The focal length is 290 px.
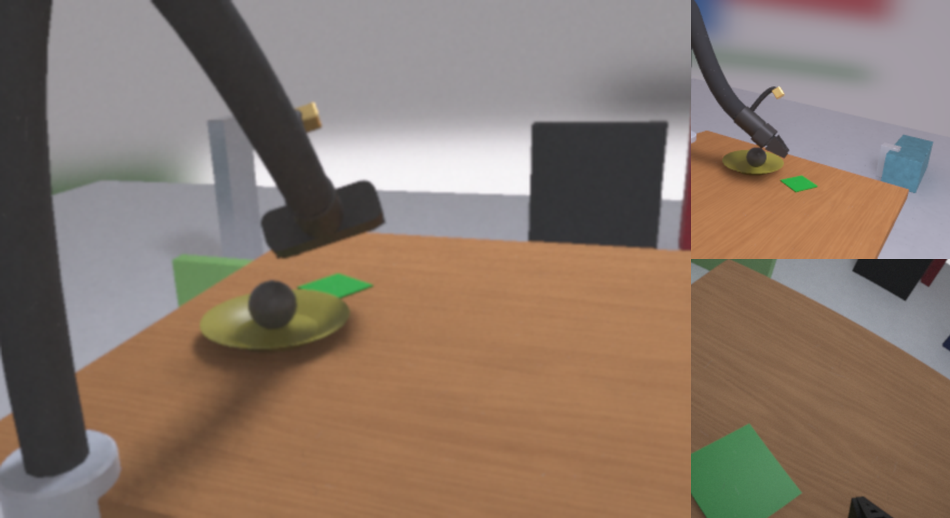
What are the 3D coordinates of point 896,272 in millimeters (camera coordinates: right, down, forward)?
(688, -990, 2381)

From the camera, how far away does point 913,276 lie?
2354 millimetres

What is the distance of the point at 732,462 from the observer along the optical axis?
218 millimetres

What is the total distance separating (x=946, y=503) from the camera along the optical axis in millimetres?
275

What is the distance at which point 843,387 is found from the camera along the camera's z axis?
313 millimetres

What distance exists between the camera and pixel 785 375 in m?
0.292

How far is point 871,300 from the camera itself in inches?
90.78

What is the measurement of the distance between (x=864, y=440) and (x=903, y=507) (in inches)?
2.98

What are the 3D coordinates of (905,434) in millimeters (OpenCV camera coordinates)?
(93, 49, 308)

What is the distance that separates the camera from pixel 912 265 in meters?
2.288

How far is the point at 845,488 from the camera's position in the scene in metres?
0.245

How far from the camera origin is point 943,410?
1.167 ft

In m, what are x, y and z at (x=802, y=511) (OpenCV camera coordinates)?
(-0.012, 0.097, 0.220)
